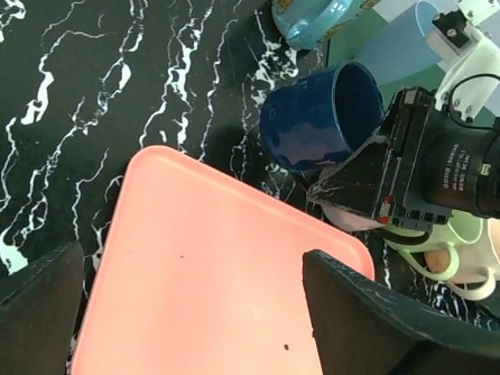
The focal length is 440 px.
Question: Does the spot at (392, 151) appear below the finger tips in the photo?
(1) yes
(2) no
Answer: 2

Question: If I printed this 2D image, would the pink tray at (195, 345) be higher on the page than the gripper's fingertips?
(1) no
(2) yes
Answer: 1

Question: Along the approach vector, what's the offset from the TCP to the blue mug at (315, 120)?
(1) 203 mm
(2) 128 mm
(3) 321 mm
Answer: 1

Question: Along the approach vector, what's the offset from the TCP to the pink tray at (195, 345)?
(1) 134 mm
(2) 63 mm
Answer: 2

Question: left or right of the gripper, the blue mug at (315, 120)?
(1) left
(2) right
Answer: 2

